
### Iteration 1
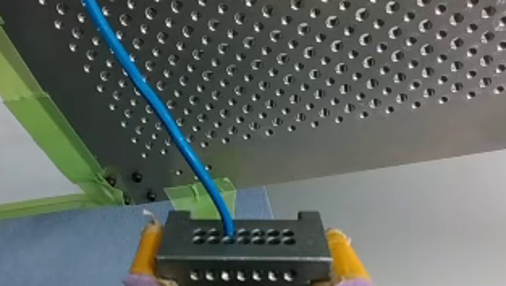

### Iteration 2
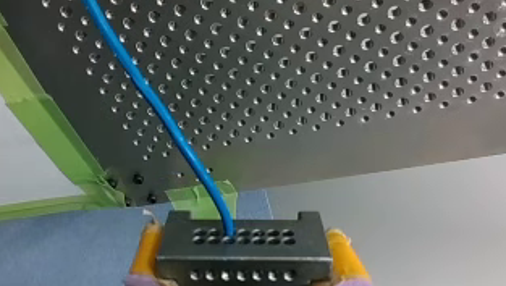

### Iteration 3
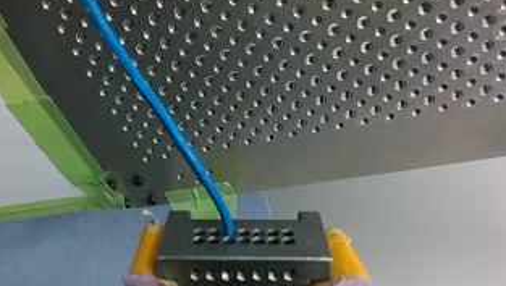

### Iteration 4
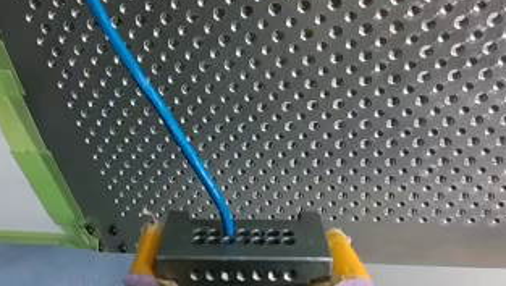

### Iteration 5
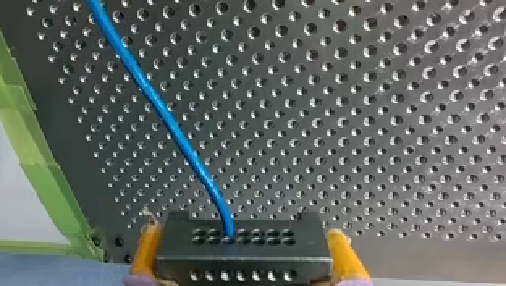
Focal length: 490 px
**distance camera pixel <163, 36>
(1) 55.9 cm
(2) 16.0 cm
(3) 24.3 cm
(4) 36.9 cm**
(4)

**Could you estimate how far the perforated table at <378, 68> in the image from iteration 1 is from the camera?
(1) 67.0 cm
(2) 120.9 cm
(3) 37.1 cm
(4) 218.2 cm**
(3)

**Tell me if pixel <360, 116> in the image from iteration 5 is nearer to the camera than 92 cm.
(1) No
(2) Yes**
(2)

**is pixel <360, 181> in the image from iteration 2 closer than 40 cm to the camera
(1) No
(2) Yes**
(1)

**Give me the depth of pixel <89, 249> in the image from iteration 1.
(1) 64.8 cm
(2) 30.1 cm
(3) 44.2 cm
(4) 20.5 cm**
(1)

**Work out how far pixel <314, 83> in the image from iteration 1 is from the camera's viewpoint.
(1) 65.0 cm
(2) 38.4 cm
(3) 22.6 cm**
(2)

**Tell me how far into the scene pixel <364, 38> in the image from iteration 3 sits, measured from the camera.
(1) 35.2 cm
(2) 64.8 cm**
(1)

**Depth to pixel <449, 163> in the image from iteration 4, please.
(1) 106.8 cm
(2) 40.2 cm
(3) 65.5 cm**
(2)

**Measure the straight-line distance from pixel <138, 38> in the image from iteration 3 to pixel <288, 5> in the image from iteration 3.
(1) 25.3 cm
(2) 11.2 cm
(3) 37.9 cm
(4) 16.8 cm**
(2)

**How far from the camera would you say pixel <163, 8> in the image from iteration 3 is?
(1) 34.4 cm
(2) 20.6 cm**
(1)

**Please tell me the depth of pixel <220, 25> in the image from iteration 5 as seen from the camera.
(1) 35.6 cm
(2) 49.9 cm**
(1)

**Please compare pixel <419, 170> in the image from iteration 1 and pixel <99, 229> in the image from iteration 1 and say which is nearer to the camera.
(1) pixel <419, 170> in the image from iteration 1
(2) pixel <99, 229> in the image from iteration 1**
(2)

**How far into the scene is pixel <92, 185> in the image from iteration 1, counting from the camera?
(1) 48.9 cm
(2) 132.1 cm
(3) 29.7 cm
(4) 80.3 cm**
(1)

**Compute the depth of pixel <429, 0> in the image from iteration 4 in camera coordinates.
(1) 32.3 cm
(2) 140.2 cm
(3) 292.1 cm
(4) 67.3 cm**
(1)

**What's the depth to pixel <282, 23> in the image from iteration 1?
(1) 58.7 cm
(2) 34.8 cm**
(2)

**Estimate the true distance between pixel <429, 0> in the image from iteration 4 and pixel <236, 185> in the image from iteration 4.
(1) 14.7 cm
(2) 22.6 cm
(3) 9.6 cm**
(2)

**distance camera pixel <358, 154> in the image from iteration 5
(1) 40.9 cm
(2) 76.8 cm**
(1)

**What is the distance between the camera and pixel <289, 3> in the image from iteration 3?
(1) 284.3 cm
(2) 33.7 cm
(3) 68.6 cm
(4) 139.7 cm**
(2)

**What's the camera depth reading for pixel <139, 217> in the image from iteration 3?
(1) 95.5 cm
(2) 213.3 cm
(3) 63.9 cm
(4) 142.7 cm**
(3)

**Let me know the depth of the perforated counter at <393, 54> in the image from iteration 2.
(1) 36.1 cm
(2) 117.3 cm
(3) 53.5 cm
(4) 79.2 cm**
(1)

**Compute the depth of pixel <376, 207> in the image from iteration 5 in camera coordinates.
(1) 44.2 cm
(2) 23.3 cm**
(1)

